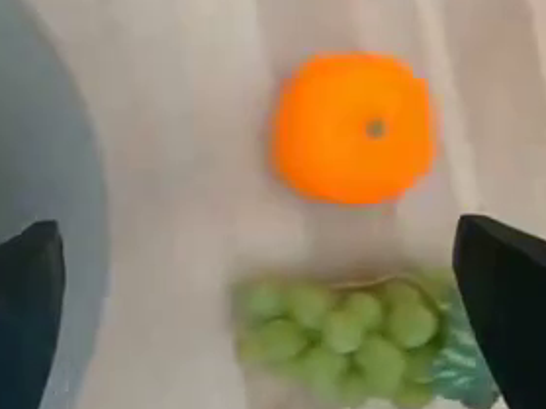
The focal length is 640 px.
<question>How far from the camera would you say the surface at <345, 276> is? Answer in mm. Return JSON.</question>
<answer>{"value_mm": 336}</answer>
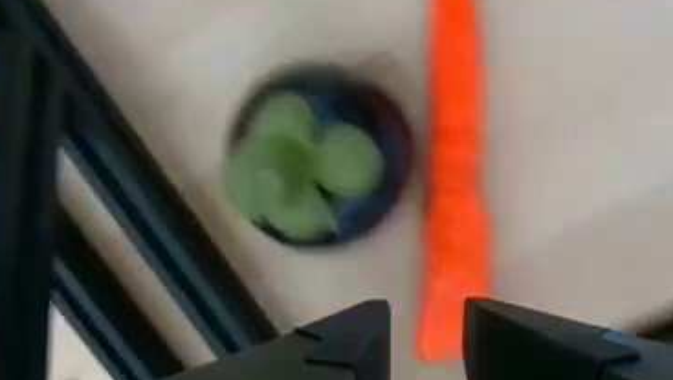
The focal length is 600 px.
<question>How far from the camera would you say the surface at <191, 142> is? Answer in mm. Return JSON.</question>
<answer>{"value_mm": 251}</answer>
